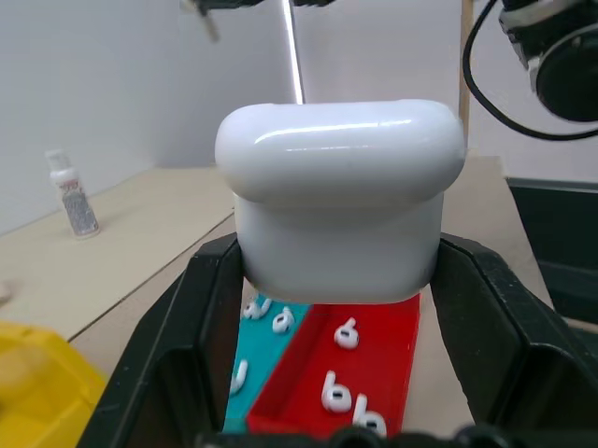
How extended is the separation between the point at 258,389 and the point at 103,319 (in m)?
0.18

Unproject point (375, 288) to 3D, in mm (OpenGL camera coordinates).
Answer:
(19, -16, -92)

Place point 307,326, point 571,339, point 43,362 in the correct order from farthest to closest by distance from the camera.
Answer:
point 307,326, point 43,362, point 571,339

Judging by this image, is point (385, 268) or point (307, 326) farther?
point (307, 326)

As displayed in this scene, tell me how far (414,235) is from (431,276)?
0.50 inches

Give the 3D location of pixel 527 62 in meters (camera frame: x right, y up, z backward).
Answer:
(0.161, 0.116, -0.252)

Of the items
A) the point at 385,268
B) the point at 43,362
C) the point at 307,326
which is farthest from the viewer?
the point at 307,326

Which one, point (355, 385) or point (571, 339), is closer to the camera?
point (571, 339)

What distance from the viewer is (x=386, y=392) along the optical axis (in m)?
0.22

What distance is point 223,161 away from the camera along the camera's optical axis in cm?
7.3

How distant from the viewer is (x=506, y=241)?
0.37 meters

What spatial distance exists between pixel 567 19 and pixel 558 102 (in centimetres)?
4.9

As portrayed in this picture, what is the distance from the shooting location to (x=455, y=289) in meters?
0.08

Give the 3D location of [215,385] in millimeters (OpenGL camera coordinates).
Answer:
(-15, -29, -66)

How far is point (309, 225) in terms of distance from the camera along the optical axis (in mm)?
83

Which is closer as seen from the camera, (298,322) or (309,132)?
(309,132)

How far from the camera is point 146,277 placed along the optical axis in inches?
15.59

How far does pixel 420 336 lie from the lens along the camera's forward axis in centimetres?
26.7

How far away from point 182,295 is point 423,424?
0.19m

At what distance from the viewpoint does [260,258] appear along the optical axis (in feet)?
0.29

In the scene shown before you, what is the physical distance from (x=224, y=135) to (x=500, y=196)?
1.587 feet

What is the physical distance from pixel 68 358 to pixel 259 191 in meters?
0.18

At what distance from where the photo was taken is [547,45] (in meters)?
0.23
